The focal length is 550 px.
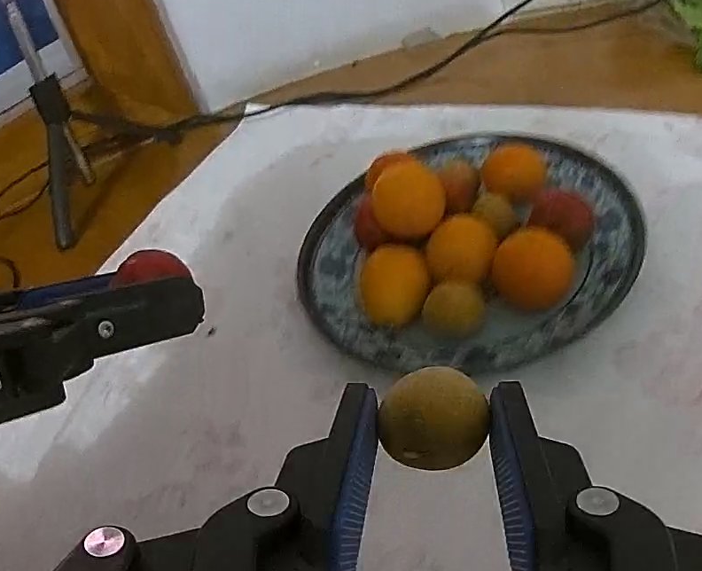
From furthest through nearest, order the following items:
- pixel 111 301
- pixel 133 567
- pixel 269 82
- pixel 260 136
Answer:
pixel 269 82 > pixel 260 136 > pixel 111 301 > pixel 133 567

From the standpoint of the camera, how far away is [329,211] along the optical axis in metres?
0.309

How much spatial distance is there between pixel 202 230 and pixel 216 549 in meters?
0.321

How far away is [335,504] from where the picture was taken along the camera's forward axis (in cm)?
8.2

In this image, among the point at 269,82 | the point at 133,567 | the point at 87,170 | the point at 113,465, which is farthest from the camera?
the point at 269,82

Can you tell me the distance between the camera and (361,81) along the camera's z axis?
0.492 m

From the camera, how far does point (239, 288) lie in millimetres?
315

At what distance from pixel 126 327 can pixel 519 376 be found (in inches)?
6.06

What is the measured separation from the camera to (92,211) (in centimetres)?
48.1

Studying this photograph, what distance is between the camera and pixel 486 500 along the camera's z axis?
18.6cm

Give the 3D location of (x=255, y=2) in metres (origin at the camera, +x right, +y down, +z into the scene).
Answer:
(-0.102, -0.275, 0.482)

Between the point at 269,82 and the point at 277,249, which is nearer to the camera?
the point at 277,249

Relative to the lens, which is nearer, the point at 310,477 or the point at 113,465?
the point at 310,477

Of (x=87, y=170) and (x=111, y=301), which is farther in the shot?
(x=87, y=170)

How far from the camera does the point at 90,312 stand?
13.4 cm

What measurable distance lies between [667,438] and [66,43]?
0.670 metres

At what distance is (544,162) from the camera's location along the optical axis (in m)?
0.268

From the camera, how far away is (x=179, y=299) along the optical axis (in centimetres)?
16.1

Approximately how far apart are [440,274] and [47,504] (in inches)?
9.39

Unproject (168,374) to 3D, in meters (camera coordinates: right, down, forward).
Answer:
(-0.100, 0.048, 0.283)

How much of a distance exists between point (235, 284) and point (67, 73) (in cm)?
39.6

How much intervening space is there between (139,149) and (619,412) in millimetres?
522

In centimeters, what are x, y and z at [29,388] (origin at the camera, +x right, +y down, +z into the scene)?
(-6.8, 2.2, 9.9)
